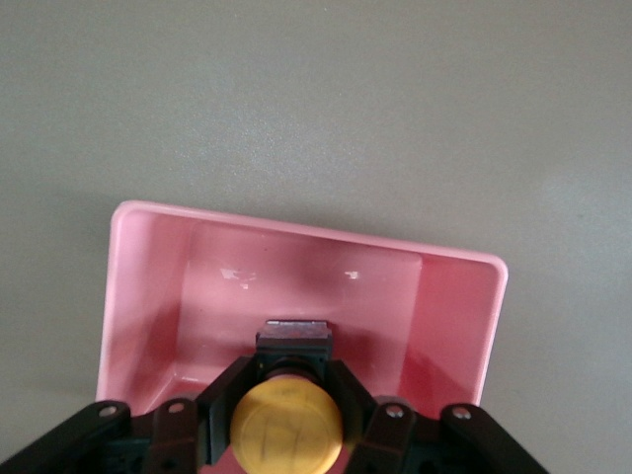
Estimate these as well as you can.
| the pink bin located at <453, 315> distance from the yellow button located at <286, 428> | 8.8 centimetres |
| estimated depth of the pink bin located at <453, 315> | 17.1 centimetres |
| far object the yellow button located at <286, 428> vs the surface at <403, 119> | the surface at <403, 119> |
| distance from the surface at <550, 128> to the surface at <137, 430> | 23.5 centimetres |
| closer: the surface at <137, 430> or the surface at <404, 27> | the surface at <137, 430> |
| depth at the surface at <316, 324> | 20.5 centimetres |
